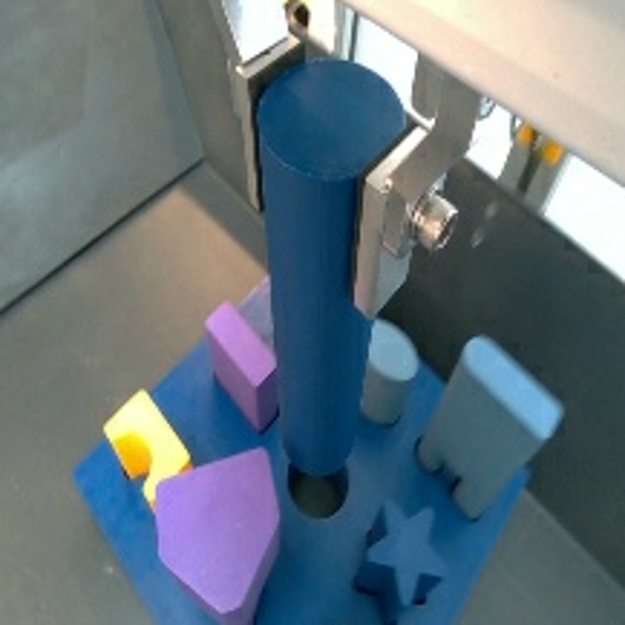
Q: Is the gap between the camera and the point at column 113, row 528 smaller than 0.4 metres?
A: yes
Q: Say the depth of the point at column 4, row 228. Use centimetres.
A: roughly 40.6 centimetres
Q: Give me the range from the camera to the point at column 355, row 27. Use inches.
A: roughly 17.2 inches
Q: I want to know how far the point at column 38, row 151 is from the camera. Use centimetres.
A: roughly 42.2 centimetres
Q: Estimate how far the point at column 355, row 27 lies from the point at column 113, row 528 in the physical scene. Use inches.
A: roughly 15.3 inches
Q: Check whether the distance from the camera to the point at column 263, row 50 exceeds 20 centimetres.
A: no
